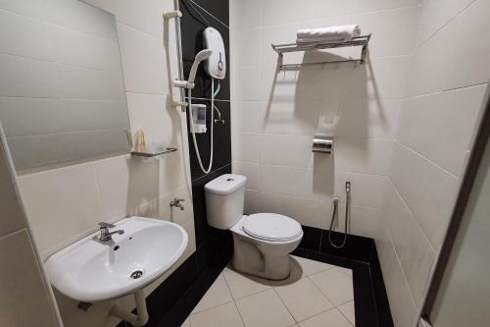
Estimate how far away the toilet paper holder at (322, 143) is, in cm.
170.9
